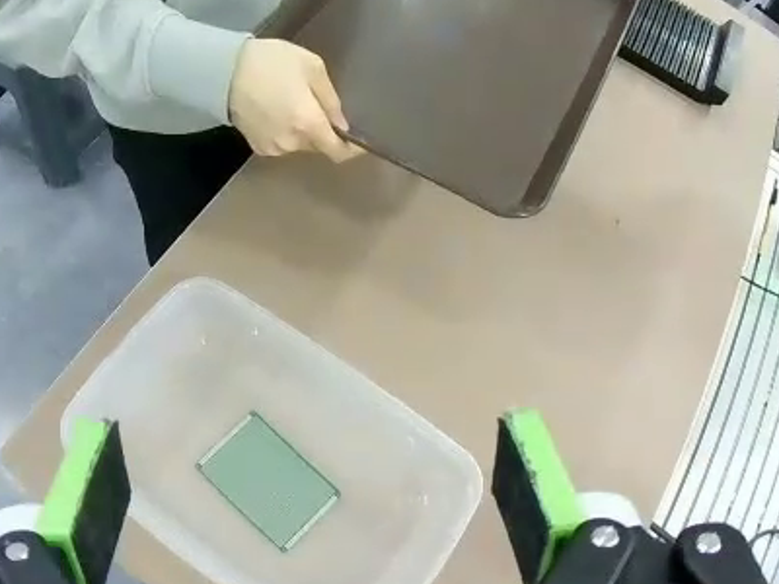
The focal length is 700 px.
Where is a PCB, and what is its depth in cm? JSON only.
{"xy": [267, 477], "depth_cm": 64.2}
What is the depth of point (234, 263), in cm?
75.1
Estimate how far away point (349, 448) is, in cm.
66.0
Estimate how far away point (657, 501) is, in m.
0.645
